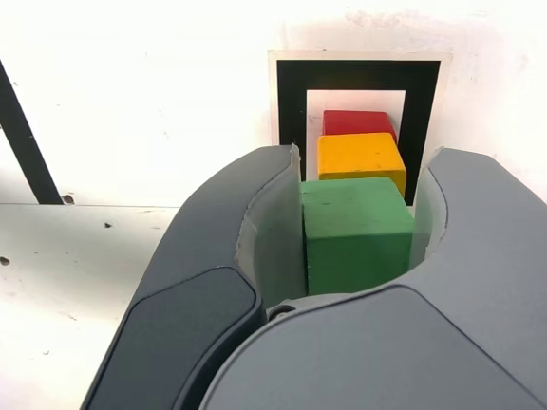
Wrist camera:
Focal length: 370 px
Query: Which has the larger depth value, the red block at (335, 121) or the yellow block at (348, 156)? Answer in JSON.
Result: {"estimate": "red block"}
